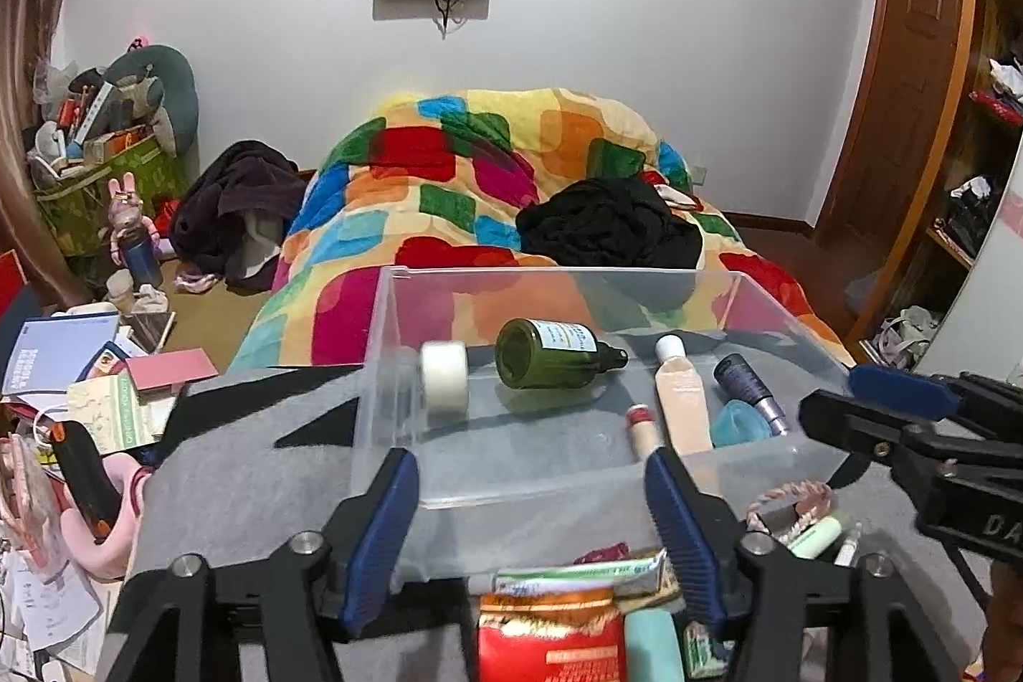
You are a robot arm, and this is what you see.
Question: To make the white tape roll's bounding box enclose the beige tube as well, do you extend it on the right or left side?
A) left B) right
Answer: B

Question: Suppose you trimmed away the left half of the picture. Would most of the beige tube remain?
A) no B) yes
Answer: B

